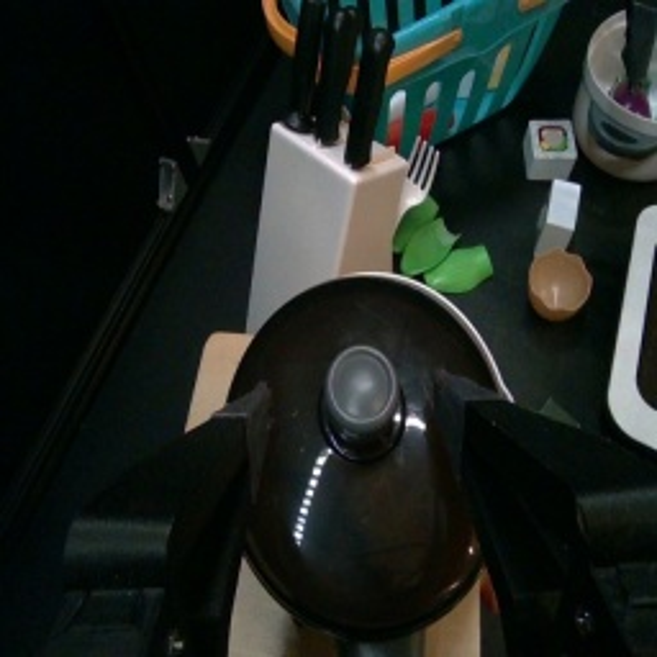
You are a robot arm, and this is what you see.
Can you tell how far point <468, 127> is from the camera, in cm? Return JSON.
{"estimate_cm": 40.1}
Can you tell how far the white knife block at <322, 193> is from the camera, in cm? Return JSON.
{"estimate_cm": 24.6}
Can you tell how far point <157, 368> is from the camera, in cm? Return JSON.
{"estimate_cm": 35.6}
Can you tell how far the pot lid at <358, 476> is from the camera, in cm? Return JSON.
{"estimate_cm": 14.5}
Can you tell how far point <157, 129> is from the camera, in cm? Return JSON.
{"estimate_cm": 37.5}
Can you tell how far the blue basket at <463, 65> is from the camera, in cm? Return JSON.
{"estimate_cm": 32.9}
